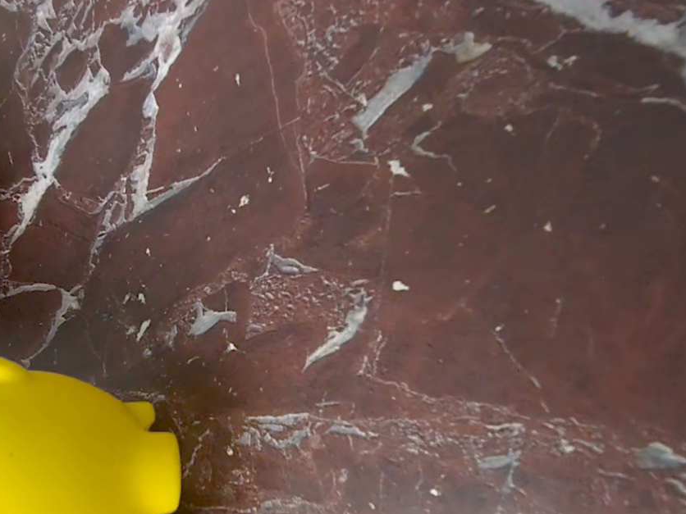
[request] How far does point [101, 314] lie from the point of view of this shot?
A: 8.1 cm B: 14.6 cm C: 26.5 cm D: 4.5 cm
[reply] C
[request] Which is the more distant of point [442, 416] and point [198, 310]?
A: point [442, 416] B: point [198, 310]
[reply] B
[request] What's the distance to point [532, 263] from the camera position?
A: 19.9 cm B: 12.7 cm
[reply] A
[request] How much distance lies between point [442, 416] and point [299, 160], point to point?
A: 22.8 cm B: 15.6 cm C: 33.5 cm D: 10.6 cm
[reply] D
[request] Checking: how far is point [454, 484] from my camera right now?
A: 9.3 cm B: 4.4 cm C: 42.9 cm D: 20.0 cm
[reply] D
